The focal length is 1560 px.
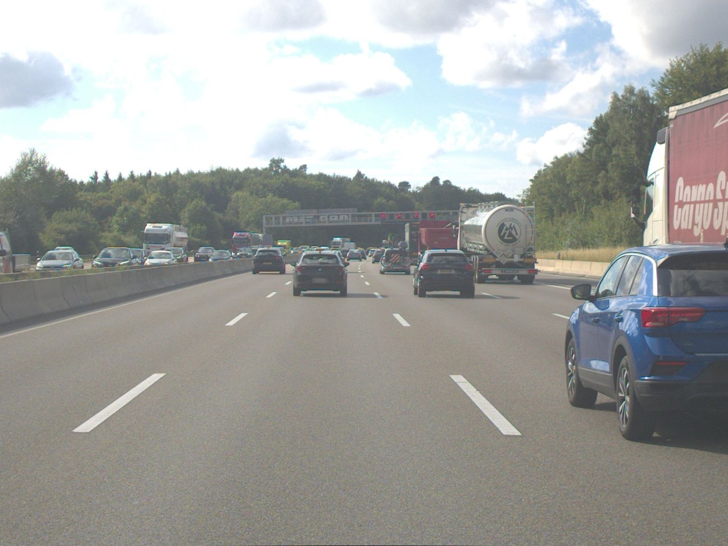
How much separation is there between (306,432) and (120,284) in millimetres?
32096

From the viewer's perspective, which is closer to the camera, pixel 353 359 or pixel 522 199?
pixel 353 359

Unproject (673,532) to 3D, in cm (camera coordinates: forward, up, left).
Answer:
(830, -137, -165)

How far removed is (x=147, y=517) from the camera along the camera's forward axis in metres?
8.81

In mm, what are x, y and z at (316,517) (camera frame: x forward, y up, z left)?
(8799, -1371, 265)

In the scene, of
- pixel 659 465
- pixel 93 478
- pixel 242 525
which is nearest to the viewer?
pixel 242 525

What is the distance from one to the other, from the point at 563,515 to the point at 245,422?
5054mm

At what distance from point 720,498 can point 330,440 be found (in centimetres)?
370

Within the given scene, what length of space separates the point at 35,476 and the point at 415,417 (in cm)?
448

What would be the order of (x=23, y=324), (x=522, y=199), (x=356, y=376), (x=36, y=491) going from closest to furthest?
(x=36, y=491)
(x=356, y=376)
(x=23, y=324)
(x=522, y=199)

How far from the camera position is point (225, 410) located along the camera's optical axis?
14.5 meters

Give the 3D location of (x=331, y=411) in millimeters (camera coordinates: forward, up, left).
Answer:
(14478, -1273, 308)

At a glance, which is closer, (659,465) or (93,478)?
(93,478)

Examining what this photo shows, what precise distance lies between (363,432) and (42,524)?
4.63m

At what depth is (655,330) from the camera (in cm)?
1145

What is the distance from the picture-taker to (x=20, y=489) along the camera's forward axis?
972cm

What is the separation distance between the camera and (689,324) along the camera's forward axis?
34.9 feet

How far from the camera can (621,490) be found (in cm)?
980

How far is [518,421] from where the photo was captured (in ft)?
44.8

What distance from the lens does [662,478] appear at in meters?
10.3

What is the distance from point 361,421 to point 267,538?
552 cm

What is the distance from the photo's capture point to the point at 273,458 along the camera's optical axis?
442 inches

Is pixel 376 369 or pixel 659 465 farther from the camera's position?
pixel 376 369
